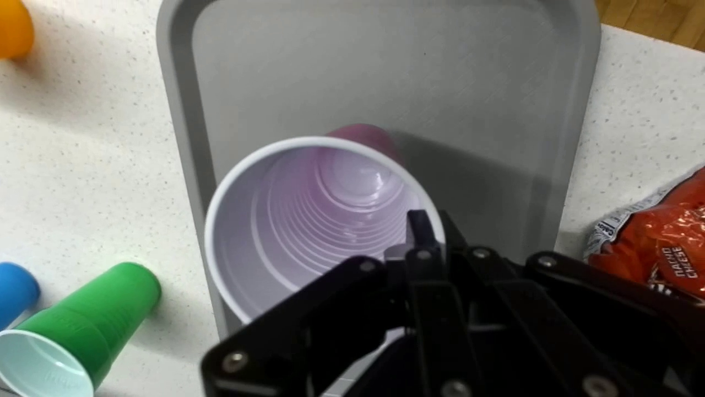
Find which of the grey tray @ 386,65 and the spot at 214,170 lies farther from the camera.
the spot at 214,170
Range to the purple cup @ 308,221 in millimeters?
227 millimetres
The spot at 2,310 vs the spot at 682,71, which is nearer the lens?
the spot at 682,71
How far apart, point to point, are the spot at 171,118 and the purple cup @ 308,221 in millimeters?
173 millimetres
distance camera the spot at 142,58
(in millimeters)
324 millimetres
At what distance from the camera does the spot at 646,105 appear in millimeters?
277 millimetres
